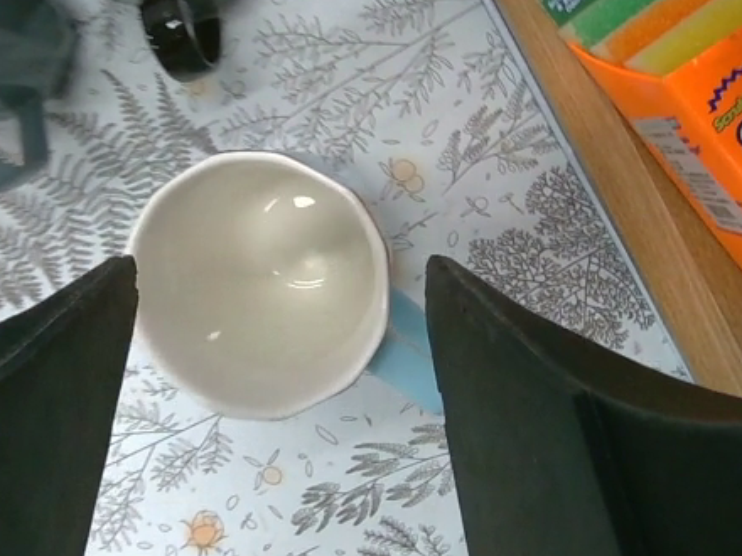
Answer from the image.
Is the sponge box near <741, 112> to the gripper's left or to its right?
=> right
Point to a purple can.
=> not in this picture
